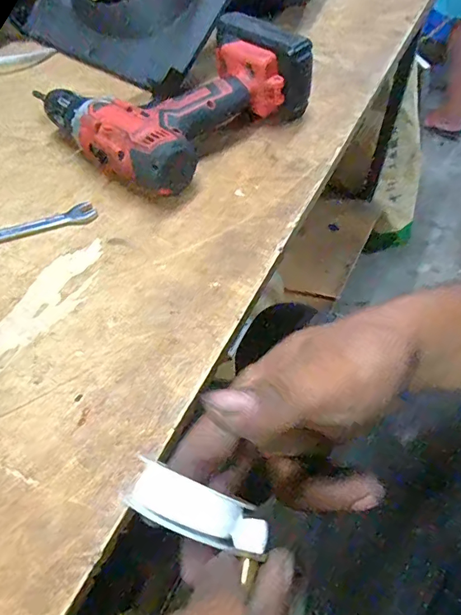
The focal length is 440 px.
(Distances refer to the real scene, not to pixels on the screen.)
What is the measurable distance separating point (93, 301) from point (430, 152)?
175.3 centimetres

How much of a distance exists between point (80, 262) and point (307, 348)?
0.710 ft

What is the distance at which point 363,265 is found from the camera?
131.0cm

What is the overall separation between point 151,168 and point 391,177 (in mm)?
1137

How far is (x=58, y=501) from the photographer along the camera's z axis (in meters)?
0.234

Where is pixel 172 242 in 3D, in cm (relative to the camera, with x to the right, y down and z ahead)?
(-4.6, -5.1, 34.7)

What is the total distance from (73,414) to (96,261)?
0.125 m

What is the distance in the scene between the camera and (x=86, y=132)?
1.232 ft

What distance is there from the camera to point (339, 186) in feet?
4.170

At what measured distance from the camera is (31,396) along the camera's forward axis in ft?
0.888

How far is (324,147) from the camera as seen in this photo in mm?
417

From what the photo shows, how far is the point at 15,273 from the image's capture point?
33.3 cm

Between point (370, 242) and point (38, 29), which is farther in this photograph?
point (370, 242)

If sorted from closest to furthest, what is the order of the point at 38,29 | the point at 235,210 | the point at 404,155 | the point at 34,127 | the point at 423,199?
the point at 235,210, the point at 34,127, the point at 38,29, the point at 404,155, the point at 423,199

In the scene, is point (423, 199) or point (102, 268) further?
point (423, 199)

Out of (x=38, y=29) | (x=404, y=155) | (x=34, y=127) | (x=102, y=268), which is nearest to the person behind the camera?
(x=102, y=268)

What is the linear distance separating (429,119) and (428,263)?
2.575 ft

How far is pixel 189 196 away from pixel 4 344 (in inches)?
7.41

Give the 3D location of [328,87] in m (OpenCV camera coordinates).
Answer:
(0.108, -0.241, 0.480)

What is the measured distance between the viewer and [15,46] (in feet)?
1.893

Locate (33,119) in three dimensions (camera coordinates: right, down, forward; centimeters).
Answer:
(-21.0, -20.0, 46.6)

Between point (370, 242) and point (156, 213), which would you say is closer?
point (156, 213)

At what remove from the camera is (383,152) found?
3.963 feet
